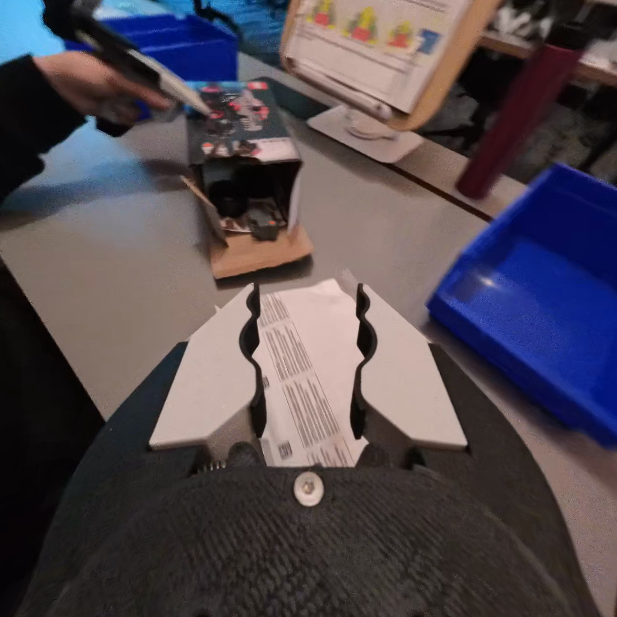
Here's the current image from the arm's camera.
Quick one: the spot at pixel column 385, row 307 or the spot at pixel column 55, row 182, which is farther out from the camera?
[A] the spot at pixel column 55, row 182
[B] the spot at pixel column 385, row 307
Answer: [A]
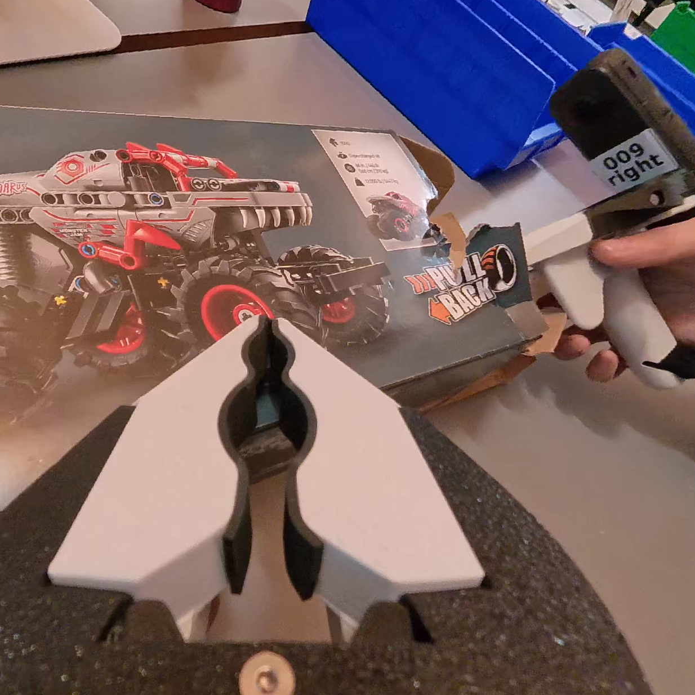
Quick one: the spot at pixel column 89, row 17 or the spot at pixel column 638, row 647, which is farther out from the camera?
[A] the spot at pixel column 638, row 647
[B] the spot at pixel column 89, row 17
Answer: [B]
